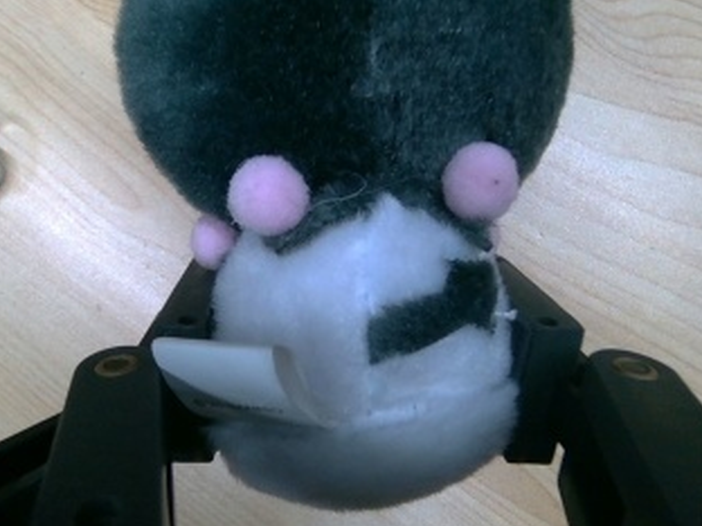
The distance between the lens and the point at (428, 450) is 71 millimeters.
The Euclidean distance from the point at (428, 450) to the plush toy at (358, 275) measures 27 millimeters.
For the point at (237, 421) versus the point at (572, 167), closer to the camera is the point at (237, 421).
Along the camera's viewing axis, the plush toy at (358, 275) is 69 millimeters out.
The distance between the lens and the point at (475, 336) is 76 millimeters.
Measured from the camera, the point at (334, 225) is 70 millimeters away.
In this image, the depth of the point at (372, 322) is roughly 69 millimeters.
